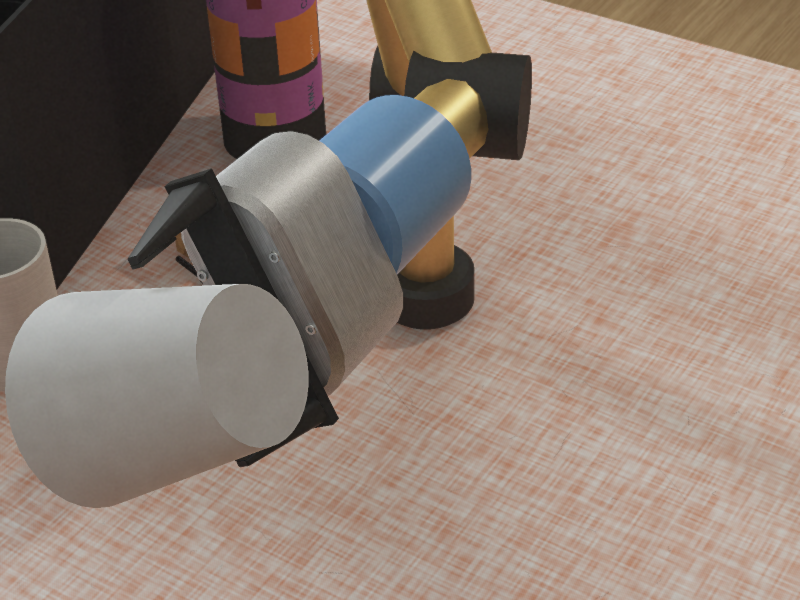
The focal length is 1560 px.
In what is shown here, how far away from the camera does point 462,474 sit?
101.5cm

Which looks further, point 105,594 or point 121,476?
point 105,594

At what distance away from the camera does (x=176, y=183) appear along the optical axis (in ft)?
2.05

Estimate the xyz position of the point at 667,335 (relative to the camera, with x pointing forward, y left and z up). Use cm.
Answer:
(111.6, -19.1, -2.5)

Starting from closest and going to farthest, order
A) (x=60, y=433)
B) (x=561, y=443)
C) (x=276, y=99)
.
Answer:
(x=60, y=433) < (x=561, y=443) < (x=276, y=99)

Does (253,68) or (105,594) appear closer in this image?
(105,594)

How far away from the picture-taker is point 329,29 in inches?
58.01

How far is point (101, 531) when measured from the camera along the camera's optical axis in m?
0.99

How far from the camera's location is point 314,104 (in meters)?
1.28

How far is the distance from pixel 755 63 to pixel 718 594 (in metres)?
0.62

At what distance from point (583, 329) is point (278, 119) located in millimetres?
321

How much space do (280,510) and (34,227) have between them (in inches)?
10.46

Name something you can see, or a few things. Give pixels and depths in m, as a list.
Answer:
- cup [151, 386]: 0.555 m

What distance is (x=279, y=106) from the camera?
1263 mm

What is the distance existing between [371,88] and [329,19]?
492 millimetres

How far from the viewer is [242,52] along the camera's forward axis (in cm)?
123.3

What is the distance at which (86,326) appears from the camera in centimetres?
58.0

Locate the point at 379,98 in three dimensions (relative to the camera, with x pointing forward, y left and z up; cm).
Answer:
(73.6, 1.0, 9.5)
